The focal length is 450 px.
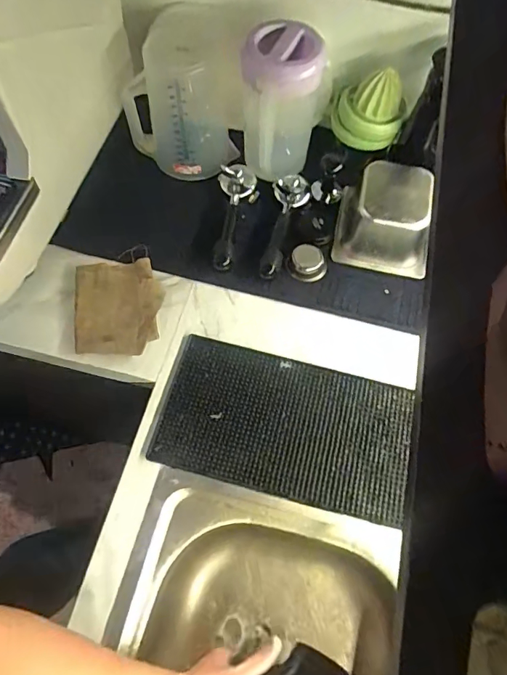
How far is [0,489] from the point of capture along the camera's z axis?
129.2 centimetres

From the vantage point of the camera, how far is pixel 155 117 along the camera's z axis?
2.597 ft

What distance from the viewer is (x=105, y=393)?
141.5cm

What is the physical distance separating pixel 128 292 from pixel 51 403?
86.2 centimetres

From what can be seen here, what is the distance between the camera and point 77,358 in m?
0.681

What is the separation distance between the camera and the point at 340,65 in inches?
30.76

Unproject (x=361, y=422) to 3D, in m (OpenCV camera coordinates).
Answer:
(0.157, 0.124, 0.658)

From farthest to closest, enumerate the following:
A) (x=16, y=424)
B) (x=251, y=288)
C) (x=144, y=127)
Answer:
(x=16, y=424) > (x=144, y=127) > (x=251, y=288)

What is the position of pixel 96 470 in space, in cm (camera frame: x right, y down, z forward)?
(-45.9, 38.9, 132.4)

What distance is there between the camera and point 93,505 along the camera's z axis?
4.273 feet

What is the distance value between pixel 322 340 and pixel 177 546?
1.172 ft

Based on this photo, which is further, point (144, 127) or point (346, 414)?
point (144, 127)

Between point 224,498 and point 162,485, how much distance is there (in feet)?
0.278

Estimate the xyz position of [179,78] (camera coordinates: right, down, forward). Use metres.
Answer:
(-0.107, -0.377, 0.658)

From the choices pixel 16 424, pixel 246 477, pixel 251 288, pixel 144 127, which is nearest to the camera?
pixel 246 477

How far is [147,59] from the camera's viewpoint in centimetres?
66.5

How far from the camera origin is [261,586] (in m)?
0.677

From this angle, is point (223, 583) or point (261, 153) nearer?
point (223, 583)

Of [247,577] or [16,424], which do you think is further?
[16,424]

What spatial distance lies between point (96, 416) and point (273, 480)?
3.144 feet

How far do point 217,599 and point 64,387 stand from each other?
940 millimetres

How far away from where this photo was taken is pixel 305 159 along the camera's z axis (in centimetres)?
86.6

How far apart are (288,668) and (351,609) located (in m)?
0.130
